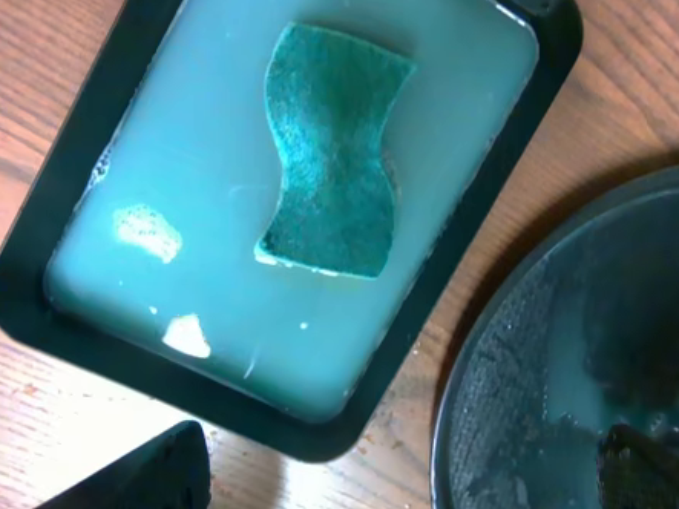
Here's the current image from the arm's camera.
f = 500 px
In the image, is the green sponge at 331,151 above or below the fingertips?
above
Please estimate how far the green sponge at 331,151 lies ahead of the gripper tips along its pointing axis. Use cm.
17.7 cm
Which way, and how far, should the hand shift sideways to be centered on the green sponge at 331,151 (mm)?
left 35 mm
